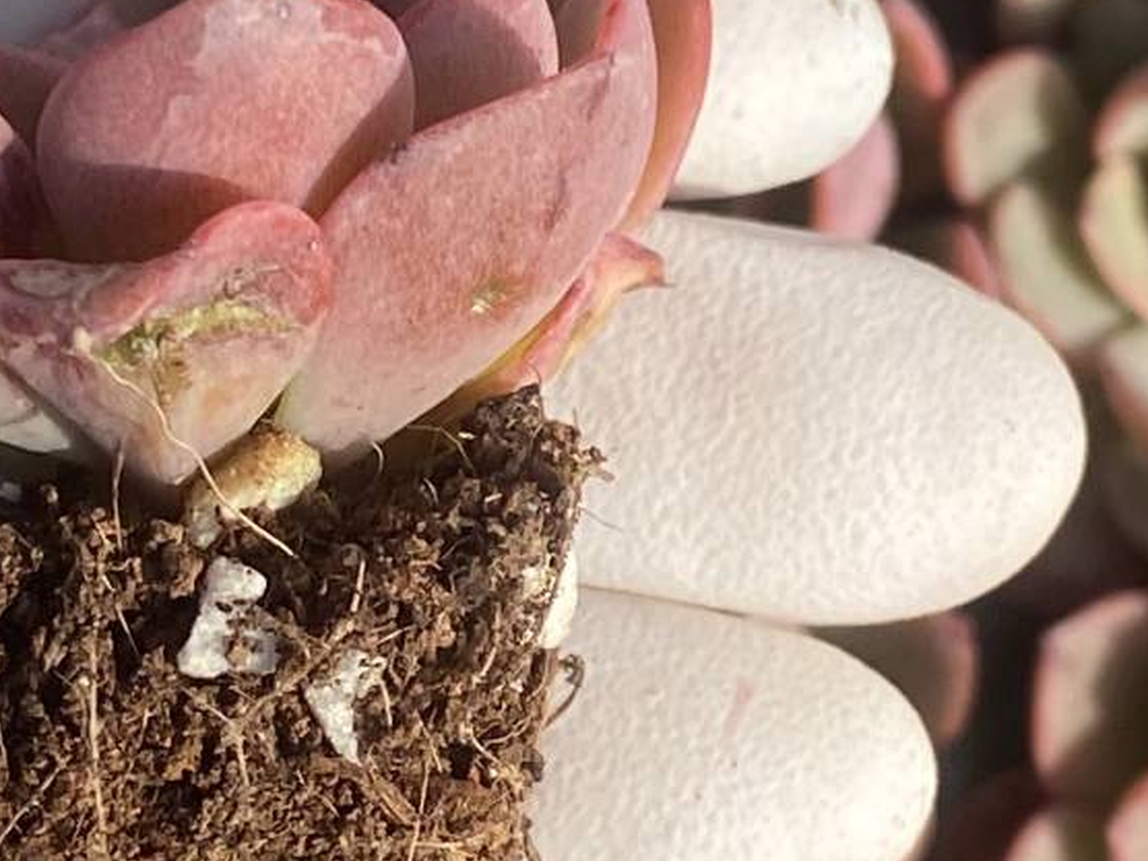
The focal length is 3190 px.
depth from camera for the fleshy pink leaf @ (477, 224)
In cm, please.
The fleshy pink leaf @ (477, 224) sits about 14.3cm away.
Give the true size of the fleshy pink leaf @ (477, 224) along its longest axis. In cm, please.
I'd put the fleshy pink leaf @ (477, 224) at 2.5cm.
